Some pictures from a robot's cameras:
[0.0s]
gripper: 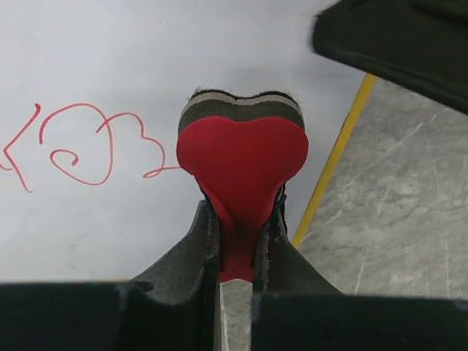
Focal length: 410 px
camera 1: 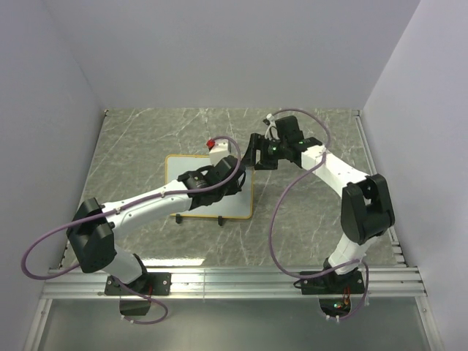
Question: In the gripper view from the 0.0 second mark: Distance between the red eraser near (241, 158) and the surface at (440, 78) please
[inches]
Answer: It's about 2.4 in.

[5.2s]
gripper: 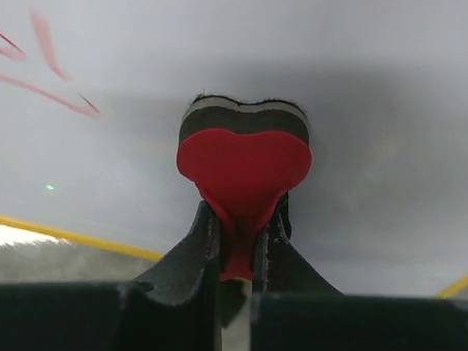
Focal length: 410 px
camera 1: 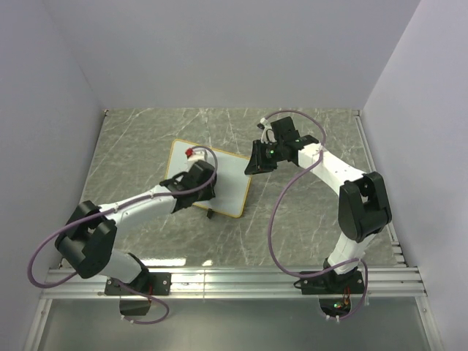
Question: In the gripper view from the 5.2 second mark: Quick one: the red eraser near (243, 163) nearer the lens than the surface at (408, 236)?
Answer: yes

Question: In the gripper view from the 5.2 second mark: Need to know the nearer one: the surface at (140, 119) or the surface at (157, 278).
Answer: The surface at (157, 278), it seems.

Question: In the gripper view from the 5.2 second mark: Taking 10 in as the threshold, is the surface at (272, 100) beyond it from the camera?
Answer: no

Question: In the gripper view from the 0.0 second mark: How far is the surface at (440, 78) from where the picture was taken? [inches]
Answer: Its depth is about 4.3 in.

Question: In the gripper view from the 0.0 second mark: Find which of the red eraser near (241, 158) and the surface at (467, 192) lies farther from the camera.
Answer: the surface at (467, 192)

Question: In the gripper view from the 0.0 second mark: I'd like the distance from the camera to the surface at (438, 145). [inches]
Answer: Depth: 13.4 in.

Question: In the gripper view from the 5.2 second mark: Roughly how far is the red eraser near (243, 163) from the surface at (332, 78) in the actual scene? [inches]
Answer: About 1.6 in, straight-line.

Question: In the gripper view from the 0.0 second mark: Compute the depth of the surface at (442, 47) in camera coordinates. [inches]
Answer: Close to 4.2 in.

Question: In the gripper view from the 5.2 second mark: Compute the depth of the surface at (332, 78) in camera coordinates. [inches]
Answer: The surface at (332, 78) sits about 4.9 in away.

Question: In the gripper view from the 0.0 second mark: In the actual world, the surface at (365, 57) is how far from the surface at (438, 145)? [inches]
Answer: Looks like 10.2 in.

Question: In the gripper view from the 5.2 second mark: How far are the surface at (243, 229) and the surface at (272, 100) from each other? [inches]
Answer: Looks like 1.6 in.

